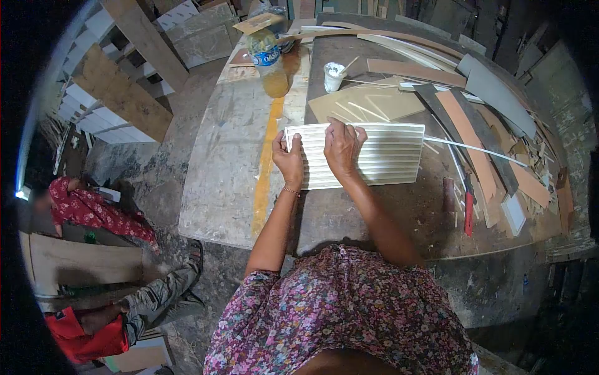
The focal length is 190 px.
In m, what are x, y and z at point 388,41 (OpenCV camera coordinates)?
(0.350, -0.685, 0.607)

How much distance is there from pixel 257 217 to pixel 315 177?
0.710 ft

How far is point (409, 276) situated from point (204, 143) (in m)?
0.741

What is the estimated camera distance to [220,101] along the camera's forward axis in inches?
26.43

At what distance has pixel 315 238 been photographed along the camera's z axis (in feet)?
1.574

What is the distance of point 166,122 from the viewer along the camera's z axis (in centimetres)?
164.0

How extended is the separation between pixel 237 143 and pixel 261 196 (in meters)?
0.212

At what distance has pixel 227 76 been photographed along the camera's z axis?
697 mm

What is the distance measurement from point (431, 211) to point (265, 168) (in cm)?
51.8

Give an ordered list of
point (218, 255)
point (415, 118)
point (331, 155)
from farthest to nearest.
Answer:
point (218, 255), point (415, 118), point (331, 155)

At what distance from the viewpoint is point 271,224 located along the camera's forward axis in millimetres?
377

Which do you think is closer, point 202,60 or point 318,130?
point 318,130

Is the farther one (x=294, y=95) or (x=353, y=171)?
(x=294, y=95)

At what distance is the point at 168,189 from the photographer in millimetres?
1581

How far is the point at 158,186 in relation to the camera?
1.615 meters

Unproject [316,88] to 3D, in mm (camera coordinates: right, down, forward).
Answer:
(20, -357, 580)

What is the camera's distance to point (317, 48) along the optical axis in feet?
2.091

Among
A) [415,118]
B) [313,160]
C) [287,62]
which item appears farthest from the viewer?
[287,62]

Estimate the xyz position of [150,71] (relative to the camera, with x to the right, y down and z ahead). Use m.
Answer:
(-1.842, -1.403, 1.258)

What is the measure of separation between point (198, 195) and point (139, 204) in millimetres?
1959

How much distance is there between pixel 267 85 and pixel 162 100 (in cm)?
210.3

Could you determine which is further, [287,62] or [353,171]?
[287,62]

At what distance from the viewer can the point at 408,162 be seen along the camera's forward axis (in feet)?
1.471
